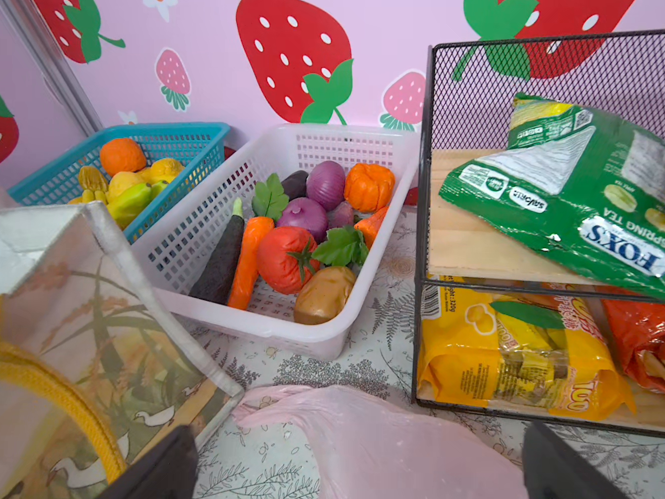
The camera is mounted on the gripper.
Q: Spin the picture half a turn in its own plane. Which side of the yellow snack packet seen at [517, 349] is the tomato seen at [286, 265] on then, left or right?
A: Right.
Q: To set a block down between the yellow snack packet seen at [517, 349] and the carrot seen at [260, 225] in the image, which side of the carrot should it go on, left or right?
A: Right.
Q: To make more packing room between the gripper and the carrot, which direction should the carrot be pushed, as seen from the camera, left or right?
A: Left.
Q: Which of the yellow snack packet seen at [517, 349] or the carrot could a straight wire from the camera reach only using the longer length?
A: The carrot.
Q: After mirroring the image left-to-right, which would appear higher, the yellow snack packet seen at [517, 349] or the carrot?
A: The carrot.
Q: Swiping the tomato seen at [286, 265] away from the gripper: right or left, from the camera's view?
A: Left.
